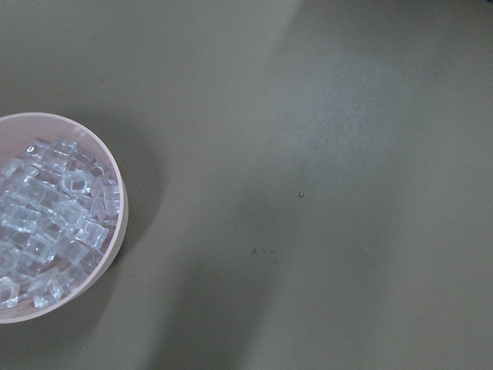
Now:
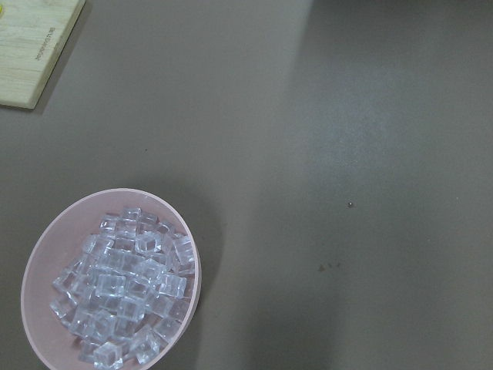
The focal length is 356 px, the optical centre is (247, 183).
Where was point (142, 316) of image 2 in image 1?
[51, 258]
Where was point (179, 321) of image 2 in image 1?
[88, 273]
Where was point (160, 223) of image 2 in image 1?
[96, 165]
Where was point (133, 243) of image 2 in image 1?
[60, 178]
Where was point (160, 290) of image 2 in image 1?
[77, 236]
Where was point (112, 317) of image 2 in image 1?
[17, 251]
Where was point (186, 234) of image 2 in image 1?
[118, 183]
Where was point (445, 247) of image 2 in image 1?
[380, 259]
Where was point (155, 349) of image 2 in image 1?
[56, 296]
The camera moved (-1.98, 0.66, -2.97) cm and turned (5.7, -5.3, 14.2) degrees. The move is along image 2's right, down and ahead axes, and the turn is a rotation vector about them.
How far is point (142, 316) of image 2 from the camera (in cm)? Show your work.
Match in image 1: (51, 258)
Lens distortion: small
Corrected for the turn = (51, 258) rotated by (-5.7, 5.3, -14.2) degrees = (114, 333)
Shift in x = 114 - 142 = -28 px
Pixels from centre = 114 - 247 = -133 px
Depth = (focal length * move right - pixels from centre * move ahead) / shift = (356 * (-1.98) - (-133) * (-2.97)) / (-28) = (-704.88 - 395.01) / (-28) = -1099.89 / (-28) = 39.3 cm
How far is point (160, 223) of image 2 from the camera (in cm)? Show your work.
Match in image 1: (96, 165)
Lens distortion: small
Corrected for the turn = (96, 165) rotated by (-5.7, 5.3, -14.2) degrees = (137, 233)
Shift in x = 137 - 160 = -23 px
Pixels from centre = 137 - 247 = -110 px
Depth = (focal length * move right - pixels from centre * move ahead) / shift = (356 * (-1.98) - (-110) * (-2.97)) / (-23) = (-704.88 - 326.7) / (-23) = -1031.58 / (-23) = 44.9 cm
